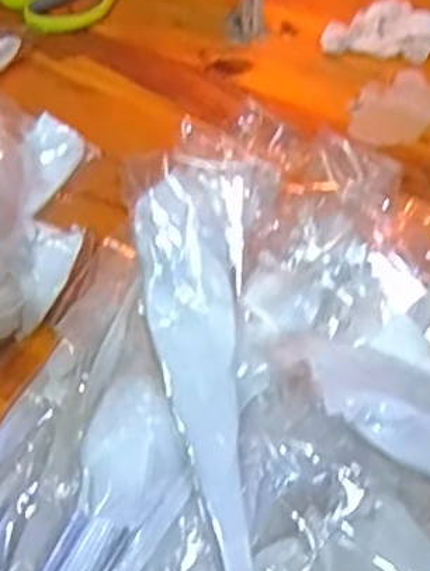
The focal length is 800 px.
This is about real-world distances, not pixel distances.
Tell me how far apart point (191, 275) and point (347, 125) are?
0.231 metres

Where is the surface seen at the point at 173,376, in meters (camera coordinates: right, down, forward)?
(-0.015, 0.032, 0.282)

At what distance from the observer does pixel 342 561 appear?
282mm

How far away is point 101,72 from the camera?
19.98 inches

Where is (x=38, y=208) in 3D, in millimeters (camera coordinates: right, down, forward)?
(-94, -41, 422)

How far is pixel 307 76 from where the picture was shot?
0.524 m

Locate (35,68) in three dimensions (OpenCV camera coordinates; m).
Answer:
(-0.111, -0.135, 0.494)

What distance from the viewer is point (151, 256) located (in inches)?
11.36

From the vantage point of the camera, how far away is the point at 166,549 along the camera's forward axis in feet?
0.964

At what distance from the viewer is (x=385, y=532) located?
0.913ft

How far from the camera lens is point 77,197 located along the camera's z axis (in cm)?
44.8

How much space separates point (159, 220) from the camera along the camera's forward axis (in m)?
0.287

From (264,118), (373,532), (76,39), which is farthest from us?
(76,39)

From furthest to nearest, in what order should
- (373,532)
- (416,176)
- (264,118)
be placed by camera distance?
(416,176), (264,118), (373,532)

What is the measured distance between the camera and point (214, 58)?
20.37 inches

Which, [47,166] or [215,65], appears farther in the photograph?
[215,65]

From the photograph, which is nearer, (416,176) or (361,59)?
(416,176)

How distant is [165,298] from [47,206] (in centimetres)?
17.0

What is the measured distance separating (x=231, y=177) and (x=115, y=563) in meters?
0.144

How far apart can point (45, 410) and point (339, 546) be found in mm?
128

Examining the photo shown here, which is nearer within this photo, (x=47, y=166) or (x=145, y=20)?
(x=47, y=166)

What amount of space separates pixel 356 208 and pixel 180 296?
0.108m

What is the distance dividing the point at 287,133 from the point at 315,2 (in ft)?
0.693
